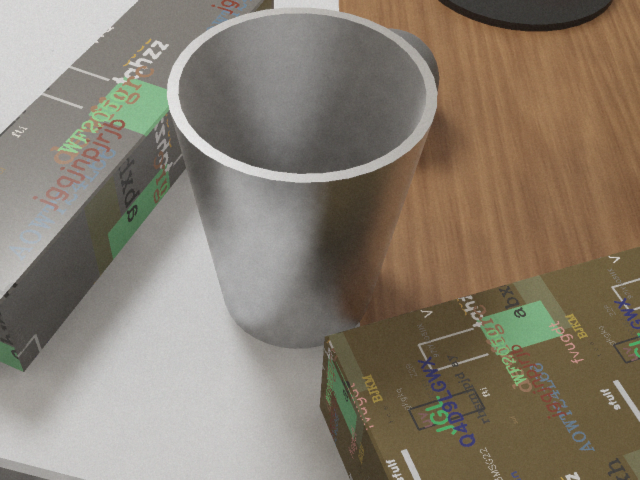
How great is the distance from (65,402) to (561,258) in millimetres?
179

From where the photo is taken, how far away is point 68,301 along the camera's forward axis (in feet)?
0.974

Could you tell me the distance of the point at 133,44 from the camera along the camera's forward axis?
340mm

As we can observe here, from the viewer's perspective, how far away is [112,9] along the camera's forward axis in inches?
16.34

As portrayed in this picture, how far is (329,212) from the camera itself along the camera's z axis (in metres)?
0.233

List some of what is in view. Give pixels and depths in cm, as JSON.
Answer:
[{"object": "cup", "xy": [300, 122], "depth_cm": 29.3}]

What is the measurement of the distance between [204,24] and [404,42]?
117 millimetres

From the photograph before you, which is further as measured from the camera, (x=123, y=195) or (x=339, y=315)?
(x=123, y=195)

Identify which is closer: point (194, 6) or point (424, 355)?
point (424, 355)

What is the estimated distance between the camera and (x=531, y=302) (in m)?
0.261

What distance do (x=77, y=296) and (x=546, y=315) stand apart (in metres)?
0.153

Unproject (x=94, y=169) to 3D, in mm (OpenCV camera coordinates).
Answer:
(-74, -23, 296)

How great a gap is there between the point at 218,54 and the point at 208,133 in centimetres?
2.4

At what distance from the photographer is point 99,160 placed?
29.9 centimetres

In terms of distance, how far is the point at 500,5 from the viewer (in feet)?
1.381

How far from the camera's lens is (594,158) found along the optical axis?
0.361 meters

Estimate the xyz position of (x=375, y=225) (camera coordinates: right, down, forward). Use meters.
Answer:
(0.015, -0.004, 0.249)

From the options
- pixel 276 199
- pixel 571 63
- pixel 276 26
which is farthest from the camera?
pixel 571 63
